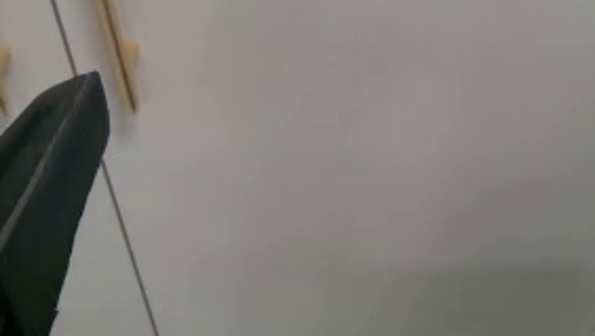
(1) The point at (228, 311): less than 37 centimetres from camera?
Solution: No.
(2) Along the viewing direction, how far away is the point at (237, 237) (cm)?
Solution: 54.8 centimetres.
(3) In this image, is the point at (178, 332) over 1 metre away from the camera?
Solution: No.
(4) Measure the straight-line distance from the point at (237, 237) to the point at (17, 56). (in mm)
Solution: 216 millimetres.
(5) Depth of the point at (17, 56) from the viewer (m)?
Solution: 0.421 metres.
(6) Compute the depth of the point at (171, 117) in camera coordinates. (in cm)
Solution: 45.5 centimetres.
